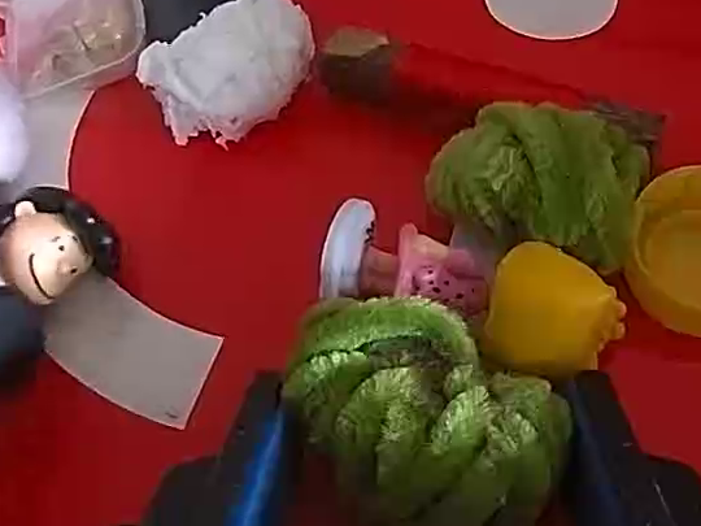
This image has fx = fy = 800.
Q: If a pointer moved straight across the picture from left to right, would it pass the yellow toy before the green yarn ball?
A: no
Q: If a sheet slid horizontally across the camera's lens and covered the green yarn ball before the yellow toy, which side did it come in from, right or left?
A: left
